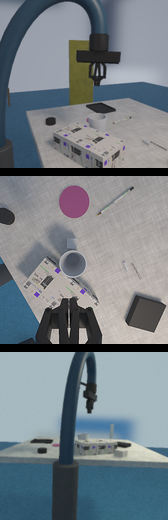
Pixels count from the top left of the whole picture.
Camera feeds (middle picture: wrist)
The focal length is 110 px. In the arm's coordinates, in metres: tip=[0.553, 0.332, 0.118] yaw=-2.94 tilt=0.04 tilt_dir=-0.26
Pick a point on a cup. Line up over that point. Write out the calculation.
Cup: at (73, 264)
Going straight down, the gripper lands at: (70, 269)
Error right in the picture ≈ 0.007 m
Error up in the picture ≈ 0.020 m
Picture right, in the arm's axes = (cos(yaw), sin(yaw)) = (cos(-2.94), sin(-2.94)) = (-0.980, -0.200)
Picture up, in the arm's axes = (-sin(yaw), cos(yaw)) = (0.200, -0.980)
Move = error right × picture right + error up × picture up = 0.007 × (-0.980, -0.200) + 0.020 × (0.200, -0.980) = (-0.003, -0.021) m
New position = tip + move = (0.553, 0.332) + (-0.003, -0.021) = (0.550, 0.311) m
Distance to move = √((-0.003)² + (-0.021)²) = 0.021 m
Lined up before moving (within 0.02 m)? 0.021 ≥ 0.02, so no
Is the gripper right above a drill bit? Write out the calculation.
Drill bit: at (137, 272)
Going straight down, the gripper lands at: (70, 269)
Error right in the picture ≈ 0.212 m
Error up in the picture ≈ -0.007 m
Picture right, in the arm's axes = (cos(yaw), sin(yaw)) = (cos(-2.94), sin(-2.94)) = (-0.980, -0.200)
Picture up, in the arm's axes = (-sin(yaw), cos(yaw)) = (0.200, -0.980)
Move = error right × picture right + error up × picture up = 0.212 × (-0.980, -0.200) + (-0.007) × (0.200, -0.980) = (-0.209, -0.036) m
New position = tip + move = (0.553, 0.332) + (-0.209, -0.036) = (0.344, 0.296) m
Distance to move = √((-0.209)² + (-0.036)²) = 0.212 m
Lined up (within 0.02 m)? 0.212 ≥ 0.02, so no
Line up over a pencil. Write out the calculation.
Pencil: at (116, 200)
Going straight down, the gripper lands at: (70, 269)
Error right in the picture ≈ 0.131 m
Error up in the picture ≈ 0.207 m
Picture right, in the arm's axes = (cos(yaw), sin(yaw)) = (cos(-2.94), sin(-2.94)) = (-0.980, -0.200)
Picture up, in the arm's axes = (-sin(yaw), cos(yaw)) = (0.200, -0.980)
Move = error right × picture right + error up × picture up = 0.131 × (-0.980, -0.200) + 0.207 × (0.200, -0.980) = (-0.087, -0.229) m
New position = tip + move = (0.553, 0.332) + (-0.087, -0.229) = (0.466, 0.103) m
Distance to move = √((-0.087)² + (-0.229)²) = 0.245 m
Lined up before moving (within 0.02 m)? 0.245 ≥ 0.02, so no
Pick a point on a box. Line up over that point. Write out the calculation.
Box: at (57, 286)
Going straight down, the gripper lands at: (70, 269)
Error right in the picture ≈ -0.035 m
Error up in the picture ≈ -0.034 m
Picture right, in the arm's axes = (cos(yaw), sin(yaw)) = (cos(-2.94), sin(-2.94)) = (-0.980, -0.200)
Picture up, in the arm's axes = (-sin(yaw), cos(yaw)) = (0.200, -0.980)
Move = error right × picture right + error up × picture up = -0.035 × (-0.980, -0.200) + (-0.034) × (0.200, -0.980) = (0.028, 0.040) m
New position = tip + move = (0.553, 0.332) + (0.028, 0.040) = (0.581, 0.372) m
Distance to move = √(0.028² + 0.040²) = 0.049 m
Lined up before moving (within 0.02 m)? 0.049 ≥ 0.02, so no
